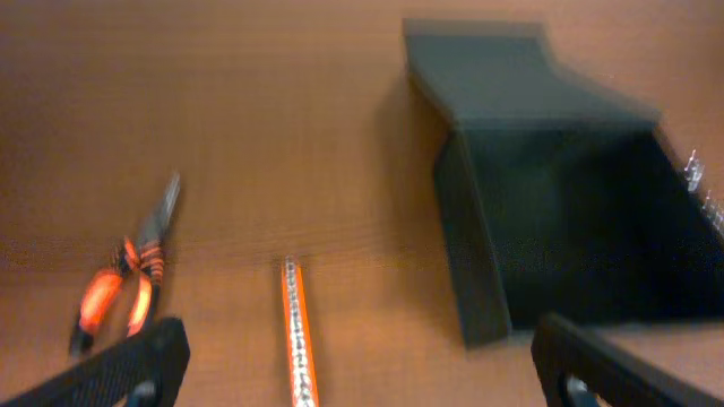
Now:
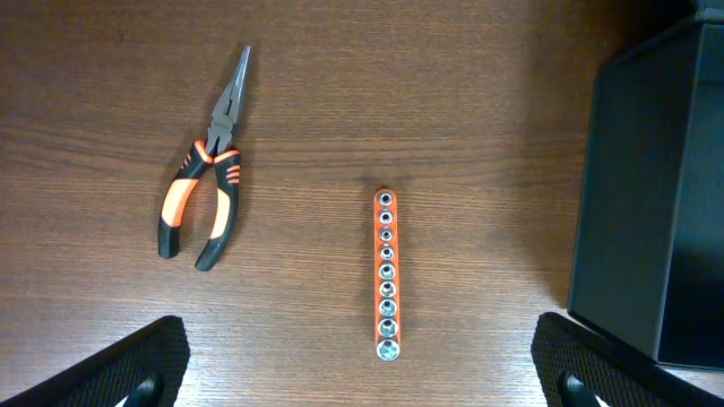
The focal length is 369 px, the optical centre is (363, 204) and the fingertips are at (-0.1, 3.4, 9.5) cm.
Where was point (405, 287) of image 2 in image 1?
[317, 350]
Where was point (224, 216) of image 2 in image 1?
[146, 302]
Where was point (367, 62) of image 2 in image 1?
[270, 180]
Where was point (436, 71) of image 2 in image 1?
[322, 181]
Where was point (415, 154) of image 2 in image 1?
[312, 238]
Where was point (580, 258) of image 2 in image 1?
[459, 299]
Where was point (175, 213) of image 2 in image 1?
[96, 309]
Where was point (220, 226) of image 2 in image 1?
[140, 312]
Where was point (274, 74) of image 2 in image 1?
[197, 193]
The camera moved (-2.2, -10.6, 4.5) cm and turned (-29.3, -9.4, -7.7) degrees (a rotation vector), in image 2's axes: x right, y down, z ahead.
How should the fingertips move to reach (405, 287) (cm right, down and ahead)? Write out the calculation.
Match in image 1: (317, 350)
Lens distortion: small
With the camera's turn undone = (317, 350) rotated by (29.3, 9.4, 7.7) degrees = (374, 151)
Parallax in y = 151 - 287 = -136 px
Pixels from centre = 151 - 204 = -53 px
Depth = (focal length × move down - pixels from centre × move ahead) / parallax = (369 × (-10.6) - (-53) × 4.5) / (-136) = (-3911.4 - (-238.5)) / (-136) = -3672.9 / (-136) = 27.0 cm
Right of the camera = (x - centre x) × depth / focal length = (405 - 363) × 27.0 / 369 = 3.1 cm
Down from the camera = (y - centre y) × depth / focal length = (287 - 204) × 27.0 / 369 = 6.1 cm
Offset = (right, down, depth) - fingertips = (3.1, 6.1, 27.0) - (-0.1, 3.4, 9.5) = (3.2, 2.7, 17.5) cm
Between the fingers? no
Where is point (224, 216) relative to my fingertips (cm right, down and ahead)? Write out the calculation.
Match in image 1: (146, 302)
Lens distortion: small
With the camera's turn undone = (146, 302) rotated by (29.3, 9.4, 7.7) degrees = (221, 84)
Parallax in y = 84 - 216 = -132 px
Pixels from centre = 84 - 204 = -120 px
Depth = (focal length × move down - pixels from centre × move ahead) / parallax = (369 × (-10.6) - (-120) × 4.5) / (-132) = (-3911.4 - (-540)) / (-132) = -3371.4 / (-132) = 25.5 cm
Right of the camera = (x - centre x) × depth / focal length = (224 - 363) × 25.5 / 369 = -9.6 cm
Down from the camera = (y - centre y) × depth / focal length = (216 - 204) × 25.5 / 369 = 0.8 cm
Offset = (right, down, depth) - fingertips = (-9.6, 0.8, 25.5) - (-0.1, 3.4, 9.5) = (-9.5, -2.6, 16.0) cm
Between the fingers? no
